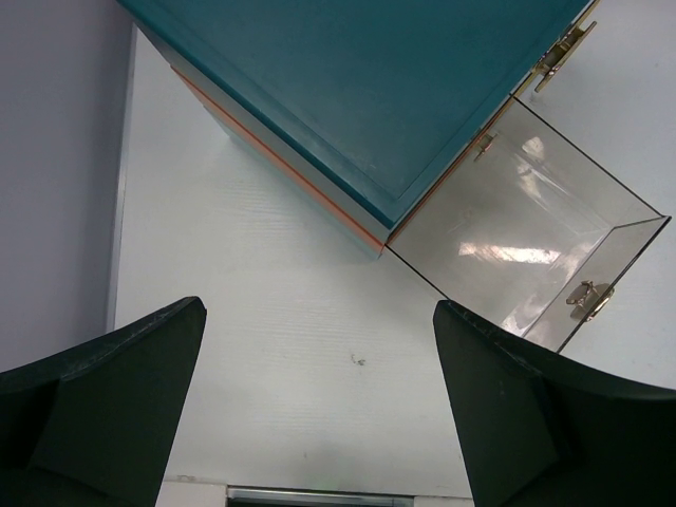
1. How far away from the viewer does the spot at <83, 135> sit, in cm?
~46.1 centimeters
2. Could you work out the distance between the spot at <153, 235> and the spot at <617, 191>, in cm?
~46.7 centimeters
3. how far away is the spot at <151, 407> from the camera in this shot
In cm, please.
~10.8 centimeters
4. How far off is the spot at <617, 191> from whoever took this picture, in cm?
~32.6 centimeters
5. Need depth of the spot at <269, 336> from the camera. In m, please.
~0.462 meters
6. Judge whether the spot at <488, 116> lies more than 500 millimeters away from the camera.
No
